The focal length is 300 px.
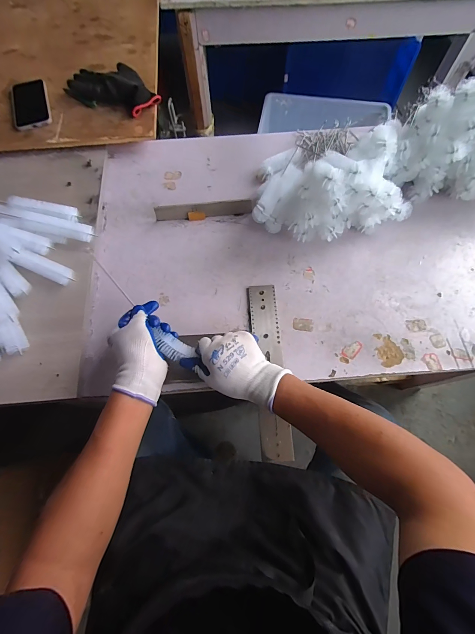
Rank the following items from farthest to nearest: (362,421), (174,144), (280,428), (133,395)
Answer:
(174,144)
(280,428)
(133,395)
(362,421)

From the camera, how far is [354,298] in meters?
0.56

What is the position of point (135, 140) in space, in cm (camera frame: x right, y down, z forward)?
(-23.5, -40.6, 67.2)

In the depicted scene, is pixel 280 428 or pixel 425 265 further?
pixel 425 265

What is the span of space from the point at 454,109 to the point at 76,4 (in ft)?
3.64

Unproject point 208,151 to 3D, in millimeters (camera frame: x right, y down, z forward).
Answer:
(-70, -395, 700)

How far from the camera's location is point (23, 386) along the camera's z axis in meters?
0.49

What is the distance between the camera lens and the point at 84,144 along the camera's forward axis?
670 millimetres

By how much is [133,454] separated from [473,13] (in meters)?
1.72

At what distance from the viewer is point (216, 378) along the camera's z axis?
434 millimetres

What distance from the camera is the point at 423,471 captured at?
288mm

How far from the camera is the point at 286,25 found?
104.8 centimetres

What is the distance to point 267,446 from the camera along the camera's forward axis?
46.8 cm

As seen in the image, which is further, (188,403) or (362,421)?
(188,403)

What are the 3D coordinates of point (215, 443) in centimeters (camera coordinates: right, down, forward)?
(-8.0, 45.9, 108.8)

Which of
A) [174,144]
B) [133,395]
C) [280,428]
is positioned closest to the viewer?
[133,395]

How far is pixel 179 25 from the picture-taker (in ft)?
3.31

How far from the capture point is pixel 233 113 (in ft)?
6.09

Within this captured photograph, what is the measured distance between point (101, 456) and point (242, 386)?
0.20 meters

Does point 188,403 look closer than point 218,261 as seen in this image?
No

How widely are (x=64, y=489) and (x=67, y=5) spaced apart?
4.222ft

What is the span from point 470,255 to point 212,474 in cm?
66.5

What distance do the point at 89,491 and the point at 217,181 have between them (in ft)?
2.04
